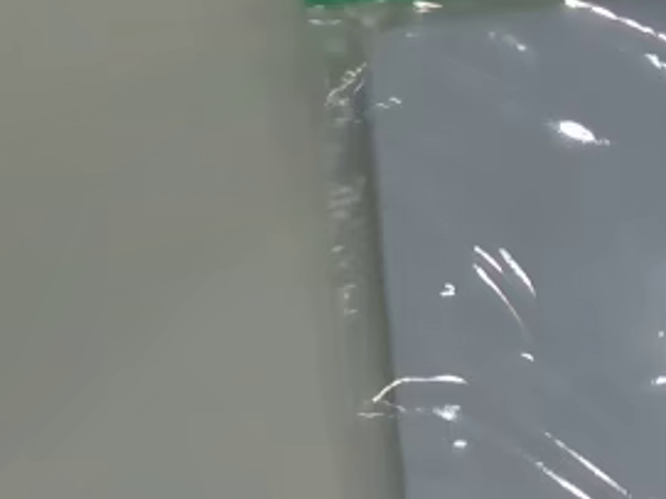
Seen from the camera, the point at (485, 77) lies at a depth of 0.436 m.
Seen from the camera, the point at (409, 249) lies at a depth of 0.421 m.
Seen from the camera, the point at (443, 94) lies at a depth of 0.436 m.
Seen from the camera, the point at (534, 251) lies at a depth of 0.418 m.
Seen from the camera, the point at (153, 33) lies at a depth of 0.446 m.
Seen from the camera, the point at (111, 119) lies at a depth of 0.436 m.
